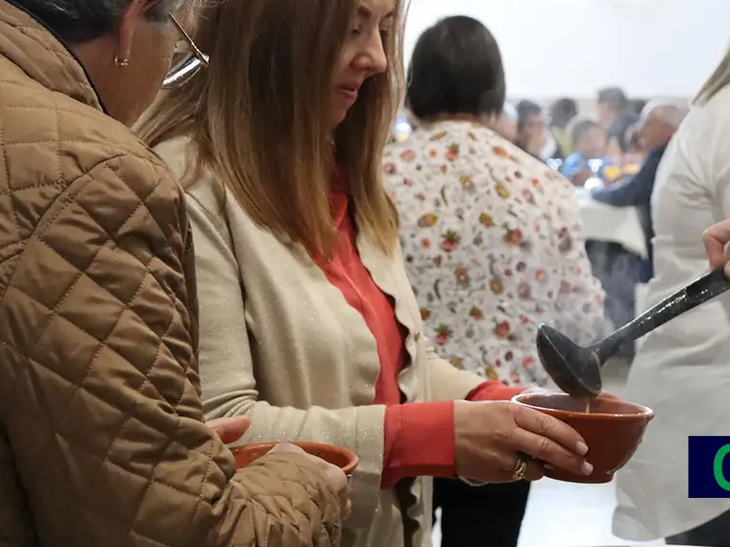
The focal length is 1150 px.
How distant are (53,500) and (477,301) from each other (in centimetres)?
143

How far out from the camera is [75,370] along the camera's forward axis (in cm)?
75

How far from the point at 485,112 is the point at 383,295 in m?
0.96

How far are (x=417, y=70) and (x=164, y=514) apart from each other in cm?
160

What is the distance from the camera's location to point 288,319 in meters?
1.22

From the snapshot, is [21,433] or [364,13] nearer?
[21,433]

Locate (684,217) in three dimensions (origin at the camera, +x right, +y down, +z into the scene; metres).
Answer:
(0.56, -0.10, 1.99)

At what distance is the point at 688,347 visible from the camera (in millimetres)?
2008

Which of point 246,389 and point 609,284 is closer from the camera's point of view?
point 246,389

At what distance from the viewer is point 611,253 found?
3913 mm

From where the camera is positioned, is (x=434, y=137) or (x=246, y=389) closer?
(x=246, y=389)

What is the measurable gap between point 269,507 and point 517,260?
4.31 feet

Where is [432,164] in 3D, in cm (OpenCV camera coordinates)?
(13, -20, 214)

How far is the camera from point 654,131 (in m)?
4.33

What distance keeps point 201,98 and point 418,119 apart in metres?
1.01

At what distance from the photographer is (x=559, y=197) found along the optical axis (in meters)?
2.21

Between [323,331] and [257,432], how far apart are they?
5.2 inches

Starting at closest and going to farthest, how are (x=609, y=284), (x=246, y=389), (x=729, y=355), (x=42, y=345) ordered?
(x=42, y=345) < (x=246, y=389) < (x=729, y=355) < (x=609, y=284)

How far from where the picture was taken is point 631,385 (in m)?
2.14

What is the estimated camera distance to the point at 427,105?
87.7 inches

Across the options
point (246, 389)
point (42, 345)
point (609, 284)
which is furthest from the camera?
point (609, 284)

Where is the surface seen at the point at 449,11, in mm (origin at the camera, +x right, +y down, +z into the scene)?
(356, -1113, 4833)

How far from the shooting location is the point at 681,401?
202 centimetres
